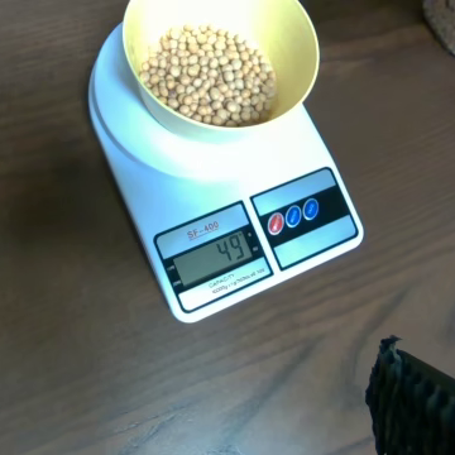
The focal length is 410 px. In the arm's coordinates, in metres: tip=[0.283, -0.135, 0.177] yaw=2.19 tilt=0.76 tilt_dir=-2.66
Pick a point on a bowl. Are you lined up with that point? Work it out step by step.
Bowl: at (272, 23)
Where the gripper would land if it went straight down: (144, 360)
Offset right in the image: about 0.076 m
Offset up in the image: about 0.216 m
Image right, in the arm's axes = (cos(yaw), sin(yaw)) = (cos(2.19), sin(2.19)) = (-0.580, 0.814)
Image up, in the arm's axes = (-sin(yaw), cos(yaw)) = (-0.814, -0.580)
Move = offset right * image right + offset up * image up = 0.076 * (-0.580, 0.814) + 0.216 * (-0.814, -0.580) = (-0.220, -0.063) m
Target = tip + move = (0.283, -0.135) + (-0.220, -0.063) = (0.063, -0.198) m
Distance to move = sqrt((-0.220)^2 + (-0.063)^2) = 0.229 m
Lined up (within 0.02 m)? 0.229 >= 0.02, so no
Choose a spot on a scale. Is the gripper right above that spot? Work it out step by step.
Scale: at (242, 207)
Where the gripper would land if it went straight down: (144, 360)
Offset right in the image: about 0.063 m
Offset up in the image: about 0.100 m
Image right, in the arm's axes = (cos(yaw), sin(yaw)) = (cos(2.19), sin(2.19)) = (-0.580, 0.814)
Image up, in the arm's axes = (-sin(yaw), cos(yaw)) = (-0.814, -0.580)
Move = offset right * image right + offset up * image up = 0.063 * (-0.580, 0.814) + 0.100 * (-0.814, -0.580) = (-0.118, -0.007) m
Target = tip + move = (0.283, -0.135) + (-0.118, -0.007) = (0.165, -0.142) m
Distance to move = sqrt((-0.118)^2 + (-0.007)^2) = 0.118 m
Lined up (within 0.02 m)? 0.118 >= 0.02, so no
